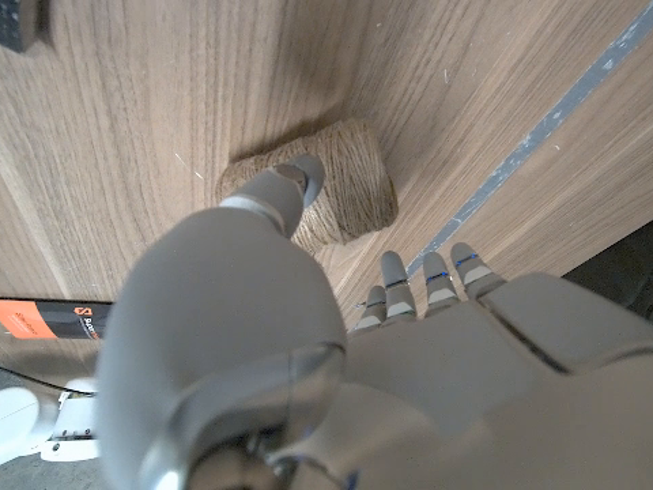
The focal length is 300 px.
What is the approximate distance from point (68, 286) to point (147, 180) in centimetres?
17.6

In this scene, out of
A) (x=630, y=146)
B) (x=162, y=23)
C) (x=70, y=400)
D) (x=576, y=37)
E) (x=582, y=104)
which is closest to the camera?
(x=162, y=23)

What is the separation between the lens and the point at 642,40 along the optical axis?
188mm

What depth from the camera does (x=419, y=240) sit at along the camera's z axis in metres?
0.328

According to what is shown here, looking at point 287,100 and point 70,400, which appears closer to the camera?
point 287,100

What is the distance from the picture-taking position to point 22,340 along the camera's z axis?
393 mm

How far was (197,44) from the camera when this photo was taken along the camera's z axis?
6.67 inches

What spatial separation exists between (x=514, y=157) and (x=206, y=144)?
0.247 metres

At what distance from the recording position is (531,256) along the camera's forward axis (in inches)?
15.17

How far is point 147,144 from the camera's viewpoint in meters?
0.211

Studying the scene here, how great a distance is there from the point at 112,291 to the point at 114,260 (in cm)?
5.7

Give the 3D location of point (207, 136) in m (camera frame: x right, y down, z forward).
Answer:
(-0.079, -0.067, 0.211)

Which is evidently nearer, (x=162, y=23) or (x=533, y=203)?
(x=162, y=23)

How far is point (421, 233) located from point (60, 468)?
0.928 m

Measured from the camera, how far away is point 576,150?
0.830 feet

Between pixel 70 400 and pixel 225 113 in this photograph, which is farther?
pixel 70 400

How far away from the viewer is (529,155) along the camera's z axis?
252 millimetres

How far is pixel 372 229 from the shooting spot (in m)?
0.196

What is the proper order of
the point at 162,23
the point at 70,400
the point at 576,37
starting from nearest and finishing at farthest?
1. the point at 162,23
2. the point at 576,37
3. the point at 70,400

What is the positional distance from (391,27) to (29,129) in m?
0.222

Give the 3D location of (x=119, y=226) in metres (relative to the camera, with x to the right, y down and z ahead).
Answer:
(-0.172, -0.014, 0.265)

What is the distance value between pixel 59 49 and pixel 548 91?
299mm

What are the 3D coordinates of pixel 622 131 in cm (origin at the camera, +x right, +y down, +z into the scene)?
(25.1, -8.8, 24.3)
